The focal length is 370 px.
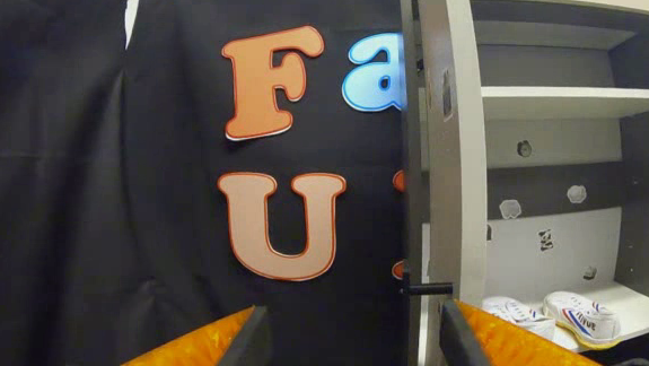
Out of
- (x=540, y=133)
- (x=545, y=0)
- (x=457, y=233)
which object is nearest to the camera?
(x=457, y=233)

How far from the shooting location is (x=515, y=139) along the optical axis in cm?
69.4

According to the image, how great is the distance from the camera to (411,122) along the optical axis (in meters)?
0.454

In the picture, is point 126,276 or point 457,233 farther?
point 126,276

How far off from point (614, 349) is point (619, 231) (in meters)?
0.369

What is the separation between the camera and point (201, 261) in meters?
0.927

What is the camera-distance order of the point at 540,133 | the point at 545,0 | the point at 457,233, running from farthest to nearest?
the point at 540,133
the point at 545,0
the point at 457,233

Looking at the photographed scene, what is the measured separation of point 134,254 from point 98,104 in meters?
0.454

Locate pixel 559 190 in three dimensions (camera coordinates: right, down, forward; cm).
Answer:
(51.7, 3.3, 68.0)

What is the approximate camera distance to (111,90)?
0.847m

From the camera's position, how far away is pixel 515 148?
2.284 ft

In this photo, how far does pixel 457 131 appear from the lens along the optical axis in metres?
0.209

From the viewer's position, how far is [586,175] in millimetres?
662

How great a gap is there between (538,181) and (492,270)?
248 millimetres

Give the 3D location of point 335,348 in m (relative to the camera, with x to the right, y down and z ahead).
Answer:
(0.021, 0.505, 0.875)

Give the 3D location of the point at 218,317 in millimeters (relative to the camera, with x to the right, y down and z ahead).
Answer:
(-303, 438, 930)

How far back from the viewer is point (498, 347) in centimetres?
10.2

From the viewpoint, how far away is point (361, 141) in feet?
2.749

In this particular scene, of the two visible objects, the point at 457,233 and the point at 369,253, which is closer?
the point at 457,233

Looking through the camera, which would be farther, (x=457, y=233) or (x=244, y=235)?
(x=244, y=235)

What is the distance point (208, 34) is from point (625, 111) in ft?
3.537

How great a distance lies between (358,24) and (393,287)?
2.598 ft

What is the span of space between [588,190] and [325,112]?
0.669m
